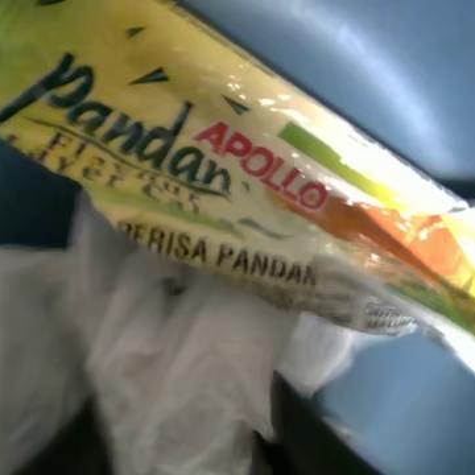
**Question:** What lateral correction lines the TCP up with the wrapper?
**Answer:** Right: 0.010 metres.

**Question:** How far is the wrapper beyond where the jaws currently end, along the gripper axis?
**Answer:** 0.010 metres.

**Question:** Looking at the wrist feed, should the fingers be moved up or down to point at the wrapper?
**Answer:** Up.

